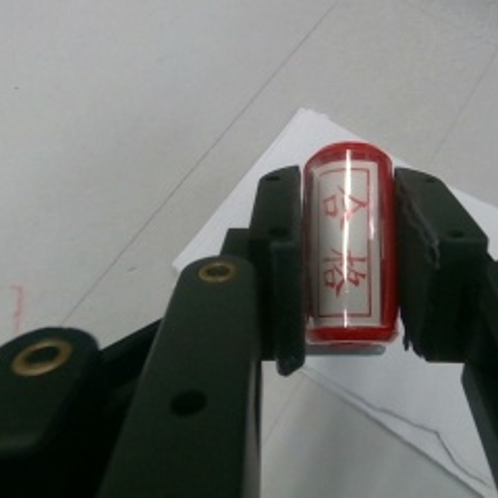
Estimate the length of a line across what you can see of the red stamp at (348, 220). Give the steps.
True span ≈ 4.7 cm
Edge pixels: (346, 144), (352, 343)
Span in pixels = √((352 − 346)² + (343 − 144)²) = 199 px
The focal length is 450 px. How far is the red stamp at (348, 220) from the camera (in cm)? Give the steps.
Distance from the camera = focal length × true span ÷ span in pixels = 450 × 4.7 ÷ 199 = 10.6 cm
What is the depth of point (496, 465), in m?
0.07
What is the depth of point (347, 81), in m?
0.23
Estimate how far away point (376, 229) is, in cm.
10.5
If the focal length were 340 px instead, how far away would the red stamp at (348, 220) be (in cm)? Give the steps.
Distance from the camera = focal length × true span ÷ span in pixels = 340 × 4.7 ÷ 199 = 8.0 cm
